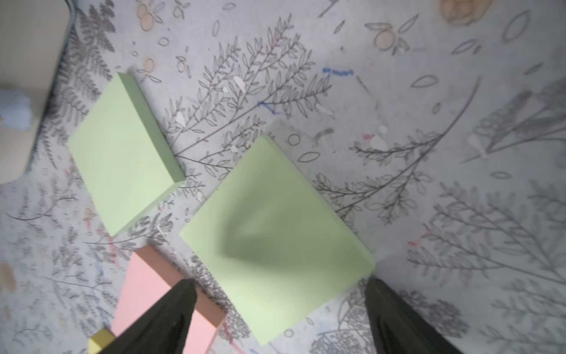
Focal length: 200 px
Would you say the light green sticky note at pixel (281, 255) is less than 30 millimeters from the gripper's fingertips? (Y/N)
Y.
